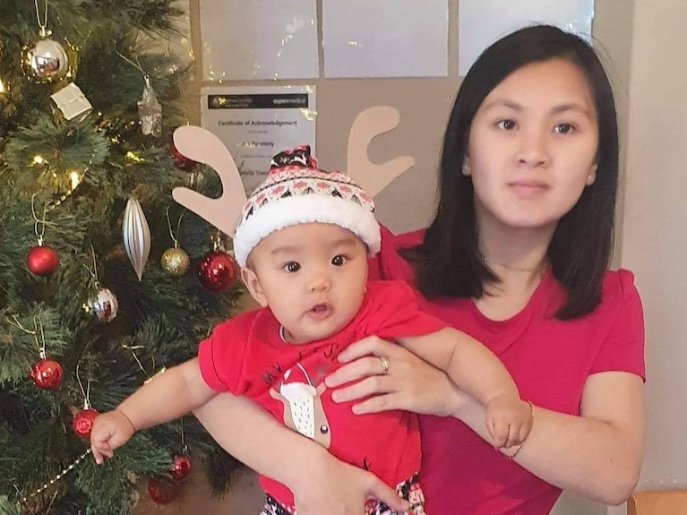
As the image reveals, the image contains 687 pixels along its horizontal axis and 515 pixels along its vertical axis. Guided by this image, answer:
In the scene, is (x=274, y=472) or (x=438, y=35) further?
(x=438, y=35)

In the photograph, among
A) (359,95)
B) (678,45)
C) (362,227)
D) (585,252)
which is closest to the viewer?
(362,227)

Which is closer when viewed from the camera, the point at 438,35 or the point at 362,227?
the point at 362,227

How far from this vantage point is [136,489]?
1412 millimetres

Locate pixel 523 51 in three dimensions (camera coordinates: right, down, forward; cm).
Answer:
(29, -33, 120)

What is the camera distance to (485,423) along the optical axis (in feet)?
3.38

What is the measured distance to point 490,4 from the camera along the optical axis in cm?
175

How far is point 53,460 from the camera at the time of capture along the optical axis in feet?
4.29

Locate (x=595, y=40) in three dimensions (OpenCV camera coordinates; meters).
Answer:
(0.55, -0.47, 1.64)

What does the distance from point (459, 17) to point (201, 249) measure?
2.76ft

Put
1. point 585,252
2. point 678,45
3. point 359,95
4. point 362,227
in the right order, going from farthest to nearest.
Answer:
point 359,95 > point 678,45 > point 585,252 > point 362,227

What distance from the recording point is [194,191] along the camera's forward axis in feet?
4.39

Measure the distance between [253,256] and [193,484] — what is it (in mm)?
1099

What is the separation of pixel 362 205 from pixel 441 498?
51 centimetres

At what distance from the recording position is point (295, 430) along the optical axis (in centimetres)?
108

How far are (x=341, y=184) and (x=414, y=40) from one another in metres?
0.84

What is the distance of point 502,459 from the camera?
1215 millimetres

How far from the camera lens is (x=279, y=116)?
1.86m

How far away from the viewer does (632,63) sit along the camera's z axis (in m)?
1.57

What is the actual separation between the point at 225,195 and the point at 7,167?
1.18 feet

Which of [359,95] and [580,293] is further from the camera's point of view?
[359,95]

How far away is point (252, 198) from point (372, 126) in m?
0.29

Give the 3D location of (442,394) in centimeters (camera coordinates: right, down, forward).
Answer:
(14, 19, 106)
